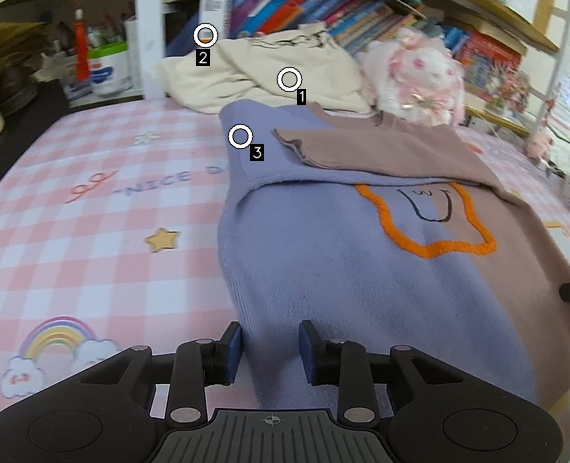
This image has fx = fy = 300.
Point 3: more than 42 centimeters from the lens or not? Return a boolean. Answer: false
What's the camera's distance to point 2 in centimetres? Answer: 40.6
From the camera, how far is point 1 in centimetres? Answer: 43.0
